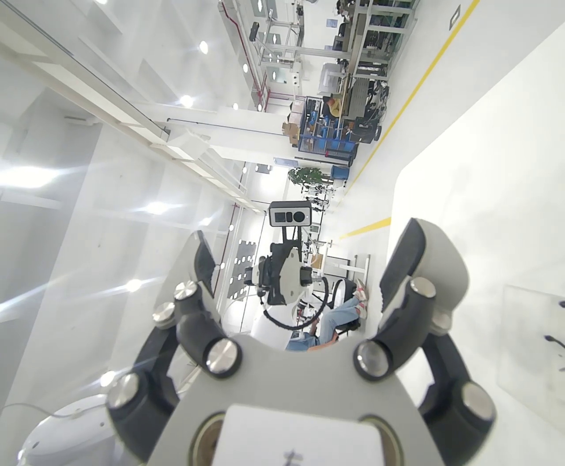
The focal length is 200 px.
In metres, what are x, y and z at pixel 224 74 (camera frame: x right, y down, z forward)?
(-2.192, -4.216, 5.784)

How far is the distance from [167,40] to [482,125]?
19.824ft

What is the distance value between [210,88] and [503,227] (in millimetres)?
6880

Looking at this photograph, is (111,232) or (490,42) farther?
(111,232)

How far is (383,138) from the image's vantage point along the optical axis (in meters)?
3.042

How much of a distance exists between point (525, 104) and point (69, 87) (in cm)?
508.3

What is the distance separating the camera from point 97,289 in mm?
3683

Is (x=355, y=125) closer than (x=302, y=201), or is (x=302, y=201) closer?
(x=302, y=201)

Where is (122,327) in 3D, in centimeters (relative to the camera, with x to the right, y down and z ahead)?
(-372.8, 231.0, 416.1)

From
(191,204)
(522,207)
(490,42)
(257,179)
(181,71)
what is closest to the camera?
(522,207)

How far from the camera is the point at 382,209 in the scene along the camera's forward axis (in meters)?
2.551

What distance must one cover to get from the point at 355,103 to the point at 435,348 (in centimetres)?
411.5

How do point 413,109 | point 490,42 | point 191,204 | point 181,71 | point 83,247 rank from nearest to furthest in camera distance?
point 490,42
point 413,109
point 83,247
point 181,71
point 191,204

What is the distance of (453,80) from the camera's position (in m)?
1.551

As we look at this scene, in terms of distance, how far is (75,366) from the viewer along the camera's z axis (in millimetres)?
3447

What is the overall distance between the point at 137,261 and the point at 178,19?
17.266 ft

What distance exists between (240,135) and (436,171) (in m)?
5.382

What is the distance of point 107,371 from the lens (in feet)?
13.005

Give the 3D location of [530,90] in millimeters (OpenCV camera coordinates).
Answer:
(287, -158, 242)

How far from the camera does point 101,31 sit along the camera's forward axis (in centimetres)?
315.9

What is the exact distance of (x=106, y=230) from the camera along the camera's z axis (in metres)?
3.764

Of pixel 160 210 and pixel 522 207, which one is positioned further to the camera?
pixel 160 210

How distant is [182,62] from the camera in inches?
177.68
